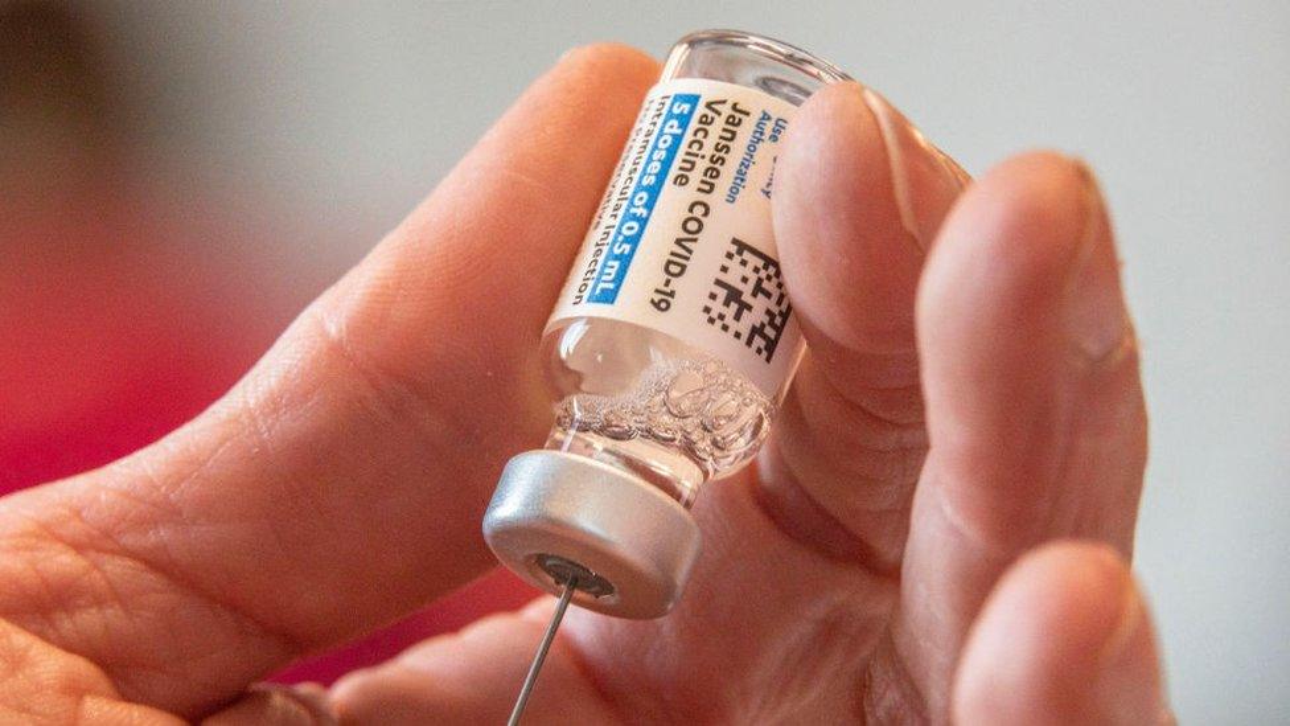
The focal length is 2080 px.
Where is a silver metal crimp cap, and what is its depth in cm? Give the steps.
Pixel: (592, 534)
Endpoints: (494, 492), (687, 574)
Size in pixels = √((687 - 494)² + (574 - 492)²) = 210 px
True size ≈ 1.3 cm
Depth = focal length × true size / size in pixels = 2080 × 1.3 / 210 = 12.9 cm
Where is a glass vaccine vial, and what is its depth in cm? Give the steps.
Pixel: (662, 332)
Endpoints: (583, 606), (754, 39)
Size in pixels = √((754 - 583)² + (606 - 39)²) = 592 px
True size ≈ 3.6 cm
Depth = focal length × true size / size in pixels = 2080 × 3.6 / 592 = 12.6 cm
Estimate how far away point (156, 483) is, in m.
0.147
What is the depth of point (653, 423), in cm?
13.1
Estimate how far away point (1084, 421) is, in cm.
11.2
